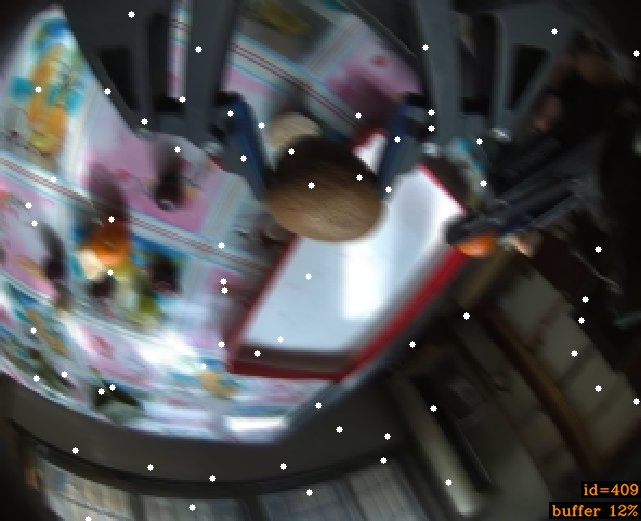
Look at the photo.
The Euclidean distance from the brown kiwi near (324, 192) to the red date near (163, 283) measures 16.5 centimetres.
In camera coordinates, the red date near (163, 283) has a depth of 17.7 centimetres.
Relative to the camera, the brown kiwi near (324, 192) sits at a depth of 9.7 centimetres.
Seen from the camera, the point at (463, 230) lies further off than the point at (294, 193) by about 6.0 centimetres.
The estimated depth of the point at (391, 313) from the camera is 32.9 centimetres.
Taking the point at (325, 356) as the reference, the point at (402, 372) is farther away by 95.8 centimetres.
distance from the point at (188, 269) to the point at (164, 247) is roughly 3.1 centimetres
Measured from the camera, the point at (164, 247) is 17.7 centimetres away.
